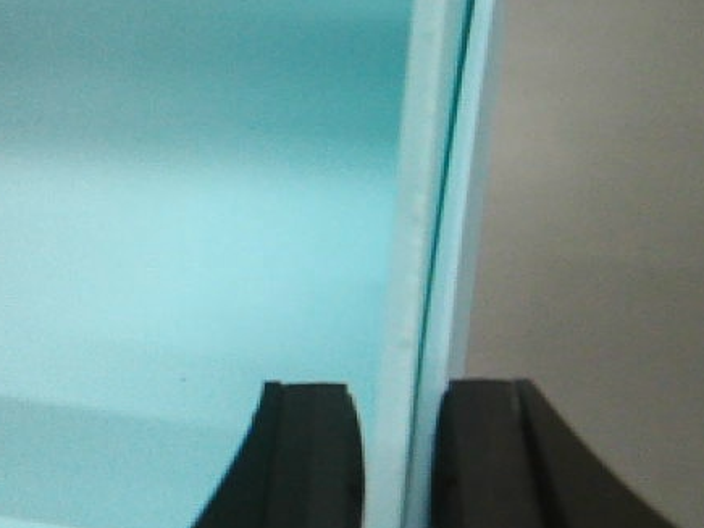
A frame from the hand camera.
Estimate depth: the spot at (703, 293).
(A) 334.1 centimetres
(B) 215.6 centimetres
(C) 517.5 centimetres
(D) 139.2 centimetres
D

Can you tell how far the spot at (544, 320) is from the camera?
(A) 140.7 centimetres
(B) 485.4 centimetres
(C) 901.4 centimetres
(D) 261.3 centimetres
A

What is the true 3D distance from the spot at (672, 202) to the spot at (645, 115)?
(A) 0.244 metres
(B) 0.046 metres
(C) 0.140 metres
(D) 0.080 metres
A

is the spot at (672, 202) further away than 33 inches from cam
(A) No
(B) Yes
B

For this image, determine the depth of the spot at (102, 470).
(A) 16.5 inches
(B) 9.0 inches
B

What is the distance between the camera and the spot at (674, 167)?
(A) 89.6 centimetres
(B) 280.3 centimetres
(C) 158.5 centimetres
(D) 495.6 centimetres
C

